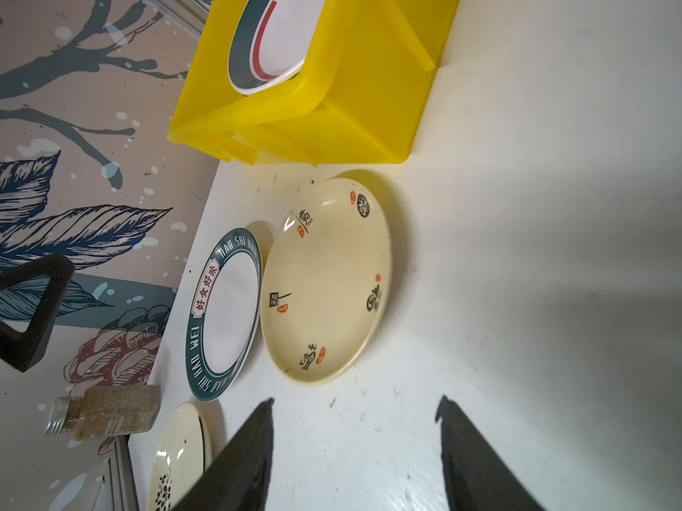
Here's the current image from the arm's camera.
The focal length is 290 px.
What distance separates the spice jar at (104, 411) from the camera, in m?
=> 0.409 m
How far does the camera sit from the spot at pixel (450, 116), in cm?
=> 19.0 cm
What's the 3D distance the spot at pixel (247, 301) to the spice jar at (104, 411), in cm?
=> 26.9 cm
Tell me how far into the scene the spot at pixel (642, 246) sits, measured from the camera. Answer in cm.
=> 10.8 cm
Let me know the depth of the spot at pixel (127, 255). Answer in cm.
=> 53.9 cm
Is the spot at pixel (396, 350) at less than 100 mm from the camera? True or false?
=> false
